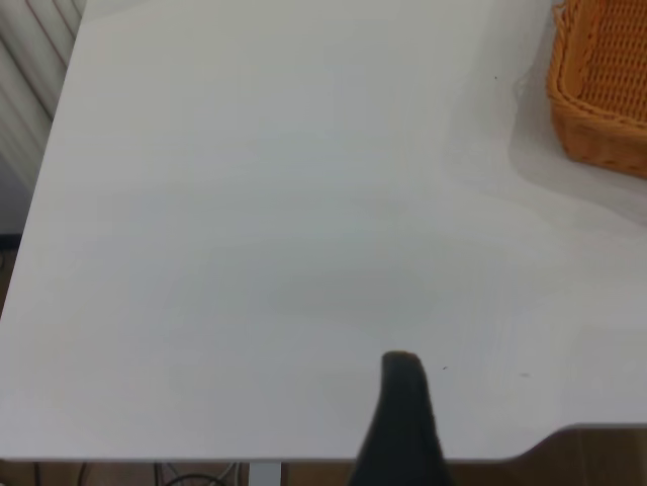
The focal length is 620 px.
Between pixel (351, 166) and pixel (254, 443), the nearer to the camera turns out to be pixel (254, 443).
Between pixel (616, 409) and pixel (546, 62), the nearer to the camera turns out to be pixel (616, 409).
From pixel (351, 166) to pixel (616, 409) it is 295 millimetres.
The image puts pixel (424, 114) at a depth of 597 millimetres.
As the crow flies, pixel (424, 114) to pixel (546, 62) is 138 millimetres.
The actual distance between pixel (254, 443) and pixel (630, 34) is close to 522 millimetres.
